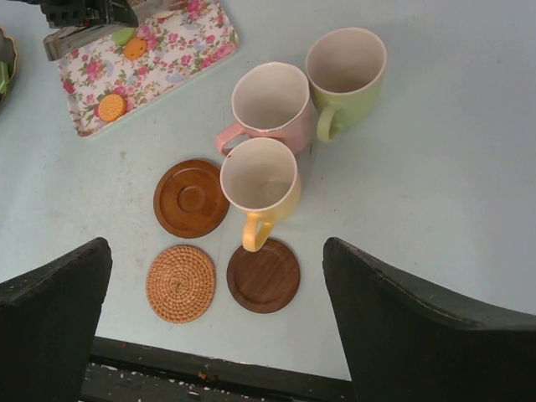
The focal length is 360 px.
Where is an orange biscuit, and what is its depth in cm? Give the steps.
Pixel: (113, 105)
Edge pixels: (98, 115), (123, 99)
Size in pixels = sqrt((123 - 98)^2 + (115 - 99)^2) = 30 px
Actual size ≈ 4.9 cm
Distance from the camera = focal length * actual size / size in pixels = 360 * 4.9 / 30 = 58.8 cm
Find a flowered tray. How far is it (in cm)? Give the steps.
Pixel: (192, 38)
Edge pixels: (68, 99), (229, 21)
Size in pixels = sqrt((229 - 68)^2 + (99 - 21)^2) = 179 px
Actual size ≈ 30.1 cm
Distance from the camera = focal length * actual size / size in pixels = 360 * 30.1 / 179 = 60.5 cm
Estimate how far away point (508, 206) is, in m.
0.380
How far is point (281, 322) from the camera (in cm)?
42.1
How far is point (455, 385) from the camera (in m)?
0.066
